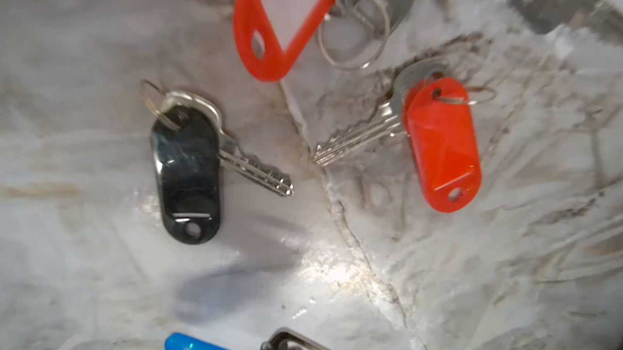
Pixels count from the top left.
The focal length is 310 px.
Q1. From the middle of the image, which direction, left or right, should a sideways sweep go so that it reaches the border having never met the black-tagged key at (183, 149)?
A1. Right.

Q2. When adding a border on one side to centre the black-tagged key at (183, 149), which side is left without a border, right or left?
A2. Right.

